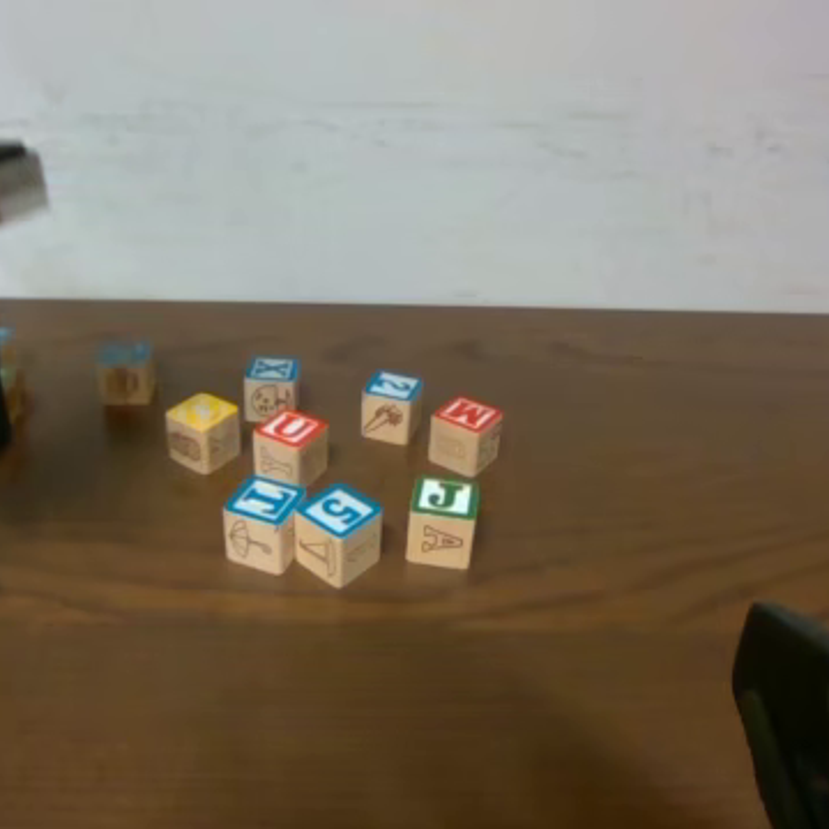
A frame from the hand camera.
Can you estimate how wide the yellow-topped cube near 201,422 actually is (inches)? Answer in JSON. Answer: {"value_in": 1.5}
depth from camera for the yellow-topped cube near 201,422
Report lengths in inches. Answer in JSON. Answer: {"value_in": 15.9}
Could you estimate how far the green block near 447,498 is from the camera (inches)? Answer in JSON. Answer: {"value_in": 13.9}
